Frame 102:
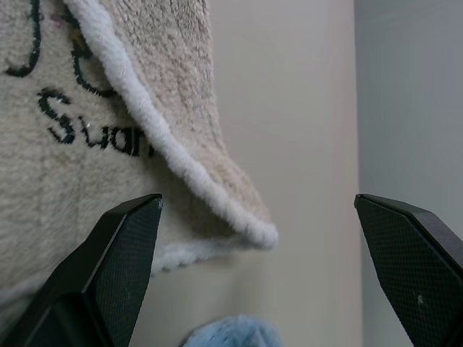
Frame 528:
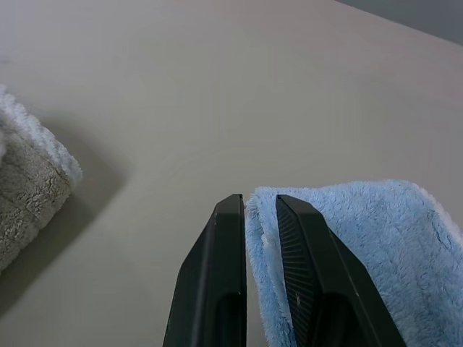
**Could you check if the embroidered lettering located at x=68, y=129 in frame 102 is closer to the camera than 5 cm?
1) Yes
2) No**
2

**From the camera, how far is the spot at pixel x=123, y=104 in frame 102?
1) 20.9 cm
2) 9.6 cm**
2

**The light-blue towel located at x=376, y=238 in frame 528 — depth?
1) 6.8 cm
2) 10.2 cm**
2

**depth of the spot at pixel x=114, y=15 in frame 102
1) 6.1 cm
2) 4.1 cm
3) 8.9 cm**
3

